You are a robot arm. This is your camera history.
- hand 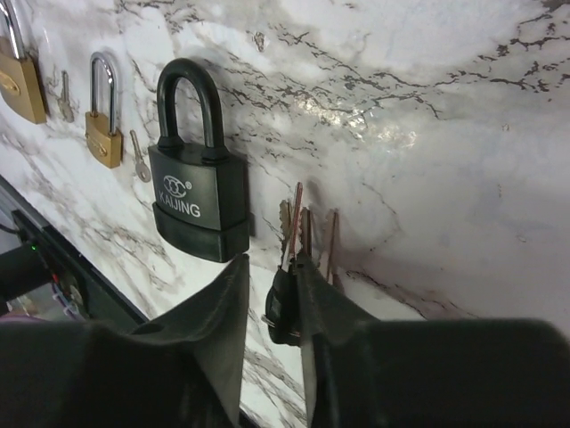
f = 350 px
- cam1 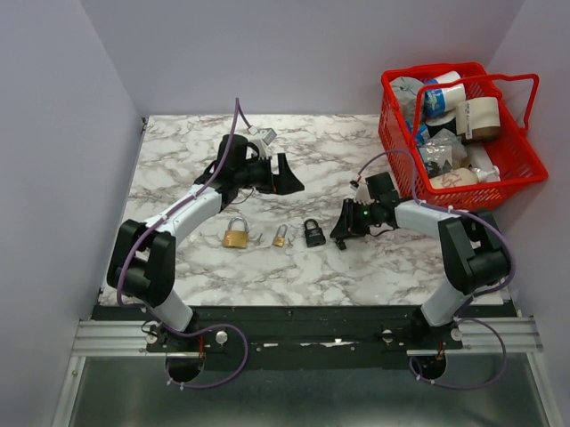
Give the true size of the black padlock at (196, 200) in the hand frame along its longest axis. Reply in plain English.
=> In the real world, the longest dimension of the black padlock at (196, 200) in the hand frame is about 8.9 cm.
